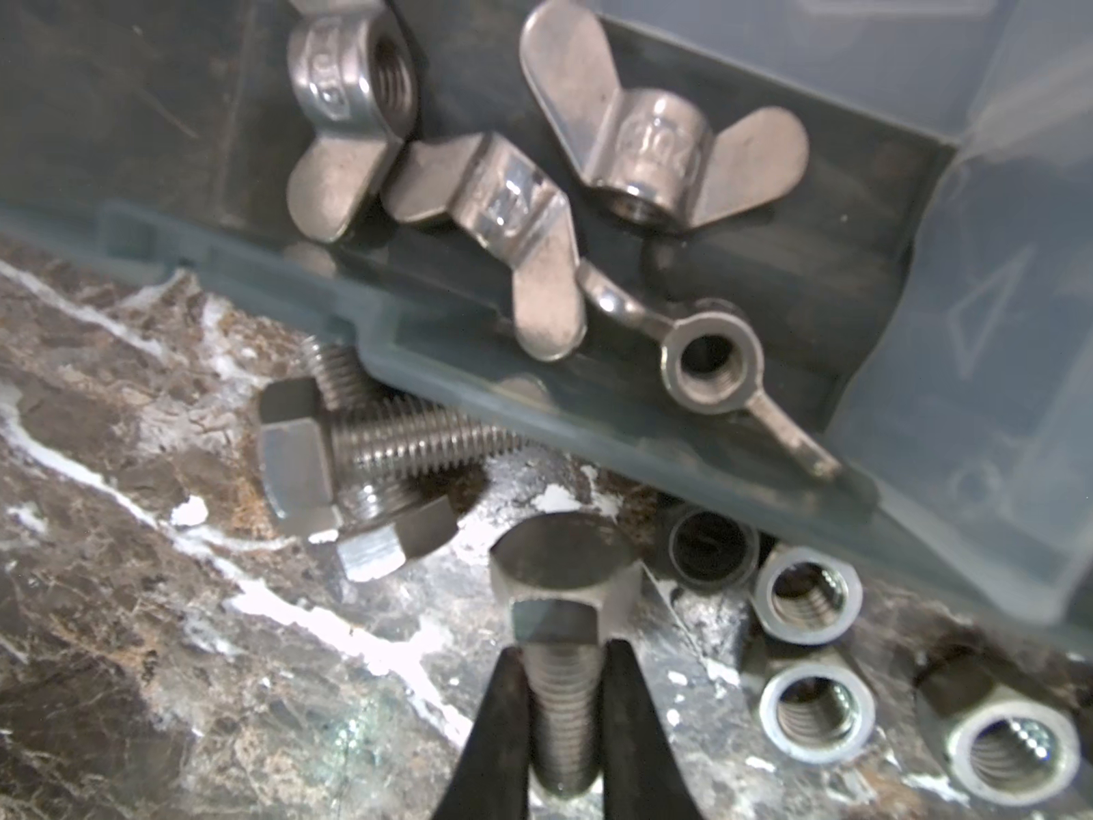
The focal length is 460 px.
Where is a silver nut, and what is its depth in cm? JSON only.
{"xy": [999, 730], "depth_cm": 10.1}
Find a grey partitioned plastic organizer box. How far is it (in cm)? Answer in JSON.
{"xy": [975, 285], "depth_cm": 6.8}
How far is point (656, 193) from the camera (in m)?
0.08
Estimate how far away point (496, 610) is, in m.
0.12
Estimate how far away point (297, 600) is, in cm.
12.6
